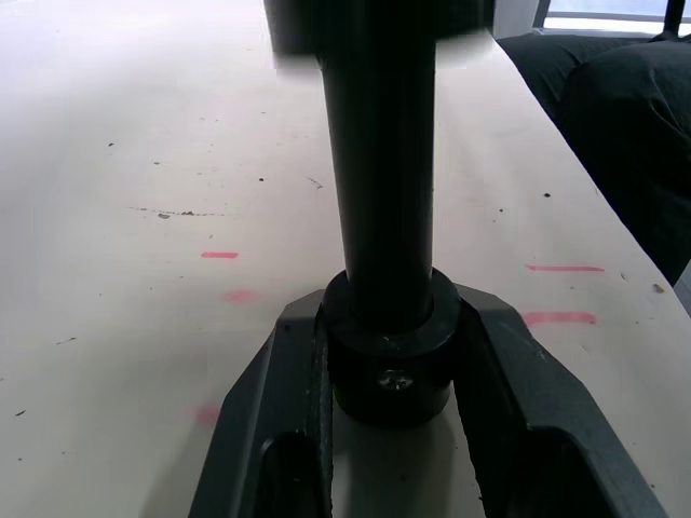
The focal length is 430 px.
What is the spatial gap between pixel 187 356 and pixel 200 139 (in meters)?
0.117

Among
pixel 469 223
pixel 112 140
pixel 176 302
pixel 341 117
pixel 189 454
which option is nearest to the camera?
pixel 341 117

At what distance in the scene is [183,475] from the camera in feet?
0.278

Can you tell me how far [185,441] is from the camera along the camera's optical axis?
3.52 inches

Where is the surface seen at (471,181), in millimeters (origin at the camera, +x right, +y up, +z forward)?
(50, 30, 171)

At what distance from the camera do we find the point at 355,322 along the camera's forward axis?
0.079 m

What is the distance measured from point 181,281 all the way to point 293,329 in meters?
0.064

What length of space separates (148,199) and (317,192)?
6.2 centimetres

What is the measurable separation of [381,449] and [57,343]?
0.278 feet

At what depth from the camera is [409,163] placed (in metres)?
0.062

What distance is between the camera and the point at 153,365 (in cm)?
10.3

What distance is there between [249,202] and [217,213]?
0.041 feet

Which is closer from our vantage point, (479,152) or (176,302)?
(176,302)

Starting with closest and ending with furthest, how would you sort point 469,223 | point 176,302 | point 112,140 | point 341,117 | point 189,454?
point 341,117
point 189,454
point 176,302
point 469,223
point 112,140

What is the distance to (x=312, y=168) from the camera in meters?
0.175

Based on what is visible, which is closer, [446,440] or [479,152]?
[446,440]

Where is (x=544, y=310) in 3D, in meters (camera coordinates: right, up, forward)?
(0.057, -0.015, 0.120)

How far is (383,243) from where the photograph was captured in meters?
0.067

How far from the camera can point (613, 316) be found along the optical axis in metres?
0.119

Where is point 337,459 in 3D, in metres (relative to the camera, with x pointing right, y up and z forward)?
(-0.002, -0.042, 0.088)

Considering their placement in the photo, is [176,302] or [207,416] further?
[176,302]

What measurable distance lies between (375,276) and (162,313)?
72mm

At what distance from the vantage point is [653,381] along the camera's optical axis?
0.338 ft
